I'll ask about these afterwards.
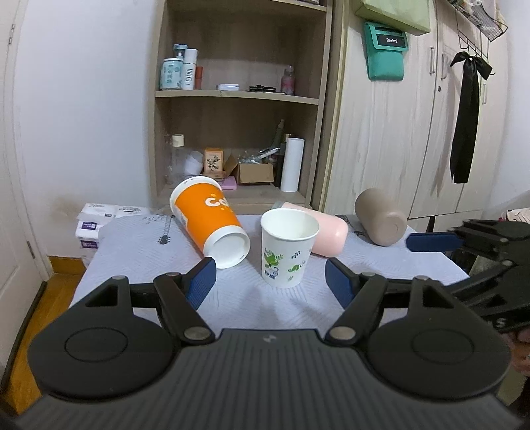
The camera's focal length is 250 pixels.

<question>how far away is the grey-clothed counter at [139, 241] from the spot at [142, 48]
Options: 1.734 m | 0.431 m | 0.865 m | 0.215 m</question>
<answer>0.865 m</answer>
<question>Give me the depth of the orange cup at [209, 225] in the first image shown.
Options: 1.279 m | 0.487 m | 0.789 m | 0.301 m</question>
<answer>0.301 m</answer>
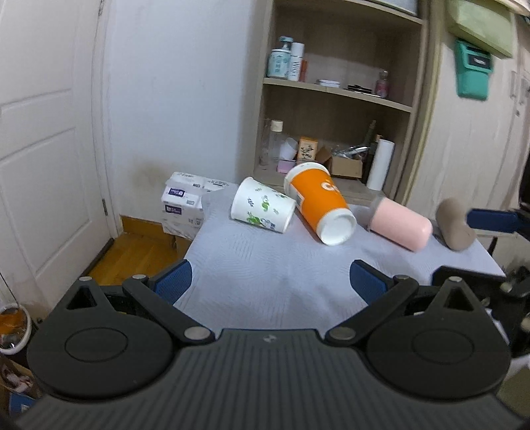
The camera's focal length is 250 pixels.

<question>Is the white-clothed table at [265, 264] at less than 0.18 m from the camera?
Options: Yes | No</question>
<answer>No</answer>
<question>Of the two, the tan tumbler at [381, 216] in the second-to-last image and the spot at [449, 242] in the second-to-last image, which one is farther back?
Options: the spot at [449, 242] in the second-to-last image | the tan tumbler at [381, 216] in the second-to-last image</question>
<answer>the tan tumbler at [381, 216] in the second-to-last image</answer>
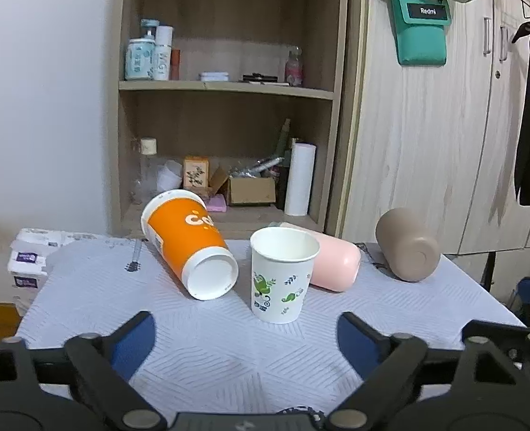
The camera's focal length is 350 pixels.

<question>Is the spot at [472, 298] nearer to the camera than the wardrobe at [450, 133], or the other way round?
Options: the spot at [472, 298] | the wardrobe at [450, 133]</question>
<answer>the spot at [472, 298]</answer>
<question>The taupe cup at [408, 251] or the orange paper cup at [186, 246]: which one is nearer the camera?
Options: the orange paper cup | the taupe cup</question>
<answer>the orange paper cup</answer>
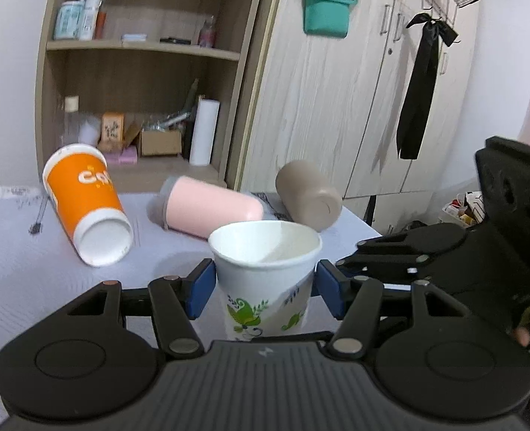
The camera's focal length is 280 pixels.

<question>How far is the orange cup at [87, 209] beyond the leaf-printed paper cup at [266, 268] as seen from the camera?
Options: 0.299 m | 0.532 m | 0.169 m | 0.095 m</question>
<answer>0.095 m</answer>
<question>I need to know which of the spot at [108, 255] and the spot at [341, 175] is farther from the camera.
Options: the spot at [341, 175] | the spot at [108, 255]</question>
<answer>the spot at [341, 175]</answer>
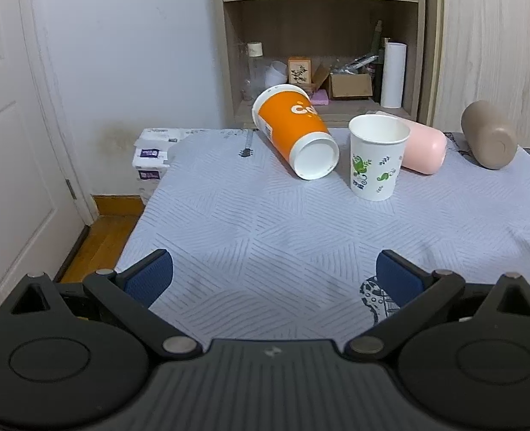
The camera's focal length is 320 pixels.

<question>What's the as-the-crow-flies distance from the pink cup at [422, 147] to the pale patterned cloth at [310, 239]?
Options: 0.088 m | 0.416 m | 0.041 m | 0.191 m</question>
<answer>0.191 m</answer>
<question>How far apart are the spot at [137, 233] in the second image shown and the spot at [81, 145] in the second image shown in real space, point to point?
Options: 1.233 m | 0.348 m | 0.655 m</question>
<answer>0.655 m</answer>
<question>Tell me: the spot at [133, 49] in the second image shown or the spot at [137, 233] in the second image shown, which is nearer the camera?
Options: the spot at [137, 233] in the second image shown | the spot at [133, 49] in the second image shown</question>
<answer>the spot at [133, 49] in the second image shown</answer>
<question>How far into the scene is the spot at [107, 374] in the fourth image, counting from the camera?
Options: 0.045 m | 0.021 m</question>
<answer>0.045 m</answer>
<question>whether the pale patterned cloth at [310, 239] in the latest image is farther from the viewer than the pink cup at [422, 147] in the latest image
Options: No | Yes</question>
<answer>No</answer>
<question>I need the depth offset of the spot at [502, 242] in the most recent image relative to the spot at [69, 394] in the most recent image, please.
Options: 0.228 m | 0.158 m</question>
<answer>0.228 m</answer>
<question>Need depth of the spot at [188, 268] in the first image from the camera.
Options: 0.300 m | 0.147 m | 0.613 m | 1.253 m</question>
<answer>0.300 m</answer>
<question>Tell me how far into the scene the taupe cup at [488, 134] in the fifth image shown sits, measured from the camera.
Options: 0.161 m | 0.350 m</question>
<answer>0.350 m</answer>
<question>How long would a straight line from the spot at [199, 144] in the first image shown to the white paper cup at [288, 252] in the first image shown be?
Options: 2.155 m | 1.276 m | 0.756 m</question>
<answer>0.756 m</answer>
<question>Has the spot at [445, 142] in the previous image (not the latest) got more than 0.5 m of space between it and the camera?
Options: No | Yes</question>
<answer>Yes</answer>
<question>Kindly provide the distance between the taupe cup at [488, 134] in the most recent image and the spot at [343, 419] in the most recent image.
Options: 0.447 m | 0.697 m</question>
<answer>0.447 m</answer>
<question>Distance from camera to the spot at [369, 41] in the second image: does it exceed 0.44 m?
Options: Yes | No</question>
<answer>Yes</answer>
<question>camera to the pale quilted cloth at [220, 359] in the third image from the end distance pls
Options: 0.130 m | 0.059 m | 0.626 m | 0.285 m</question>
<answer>0.285 m</answer>
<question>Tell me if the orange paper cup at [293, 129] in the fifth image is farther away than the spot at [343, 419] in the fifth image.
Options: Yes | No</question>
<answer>Yes</answer>
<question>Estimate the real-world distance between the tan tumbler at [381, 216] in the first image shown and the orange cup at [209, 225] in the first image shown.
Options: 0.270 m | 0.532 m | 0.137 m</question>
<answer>0.270 m</answer>
